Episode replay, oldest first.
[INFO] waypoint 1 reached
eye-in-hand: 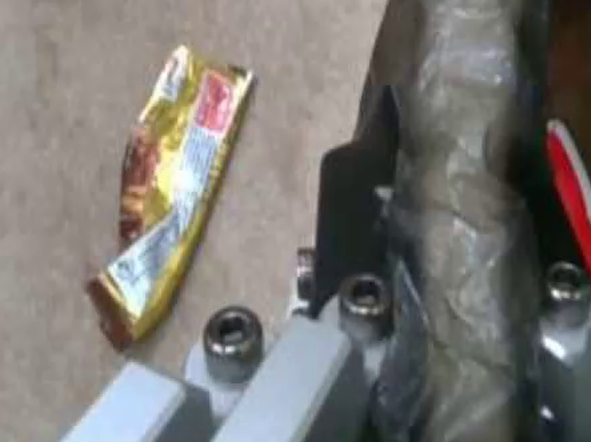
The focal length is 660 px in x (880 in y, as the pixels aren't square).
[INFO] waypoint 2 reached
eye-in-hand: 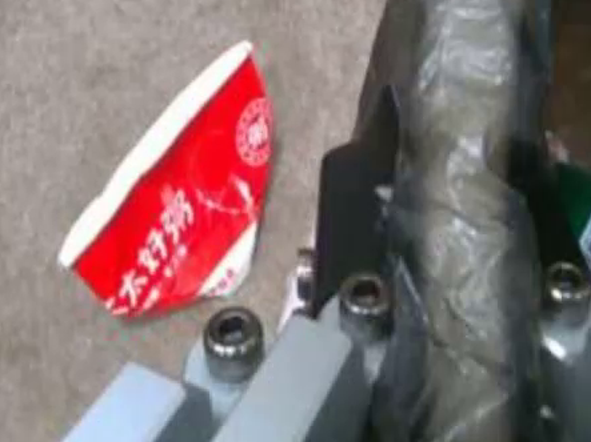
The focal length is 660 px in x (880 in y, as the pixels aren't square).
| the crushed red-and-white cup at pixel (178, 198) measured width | 10.0 centimeters |
